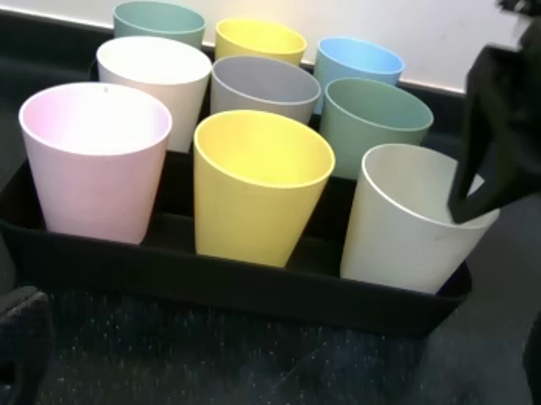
What's the distance between the pink cup near 96,124 and the yellow plastic cup near 265,158? Reply in plain English.
Answer: I get 103 mm.
How wide must the gripper open to fit around the pink cup near 96,124? Reply in plain English.
Answer: Somewhere near 66 mm.
Which one is deeper in the image, the white cup near 408,245 or the yellow plastic cup near 265,158? Reply in plain English.
Answer: My answer is the yellow plastic cup.
Distance from the black tray near 155,268 to the white cup near 408,245? Reply in plain English.
Answer: Looks like 132 mm.
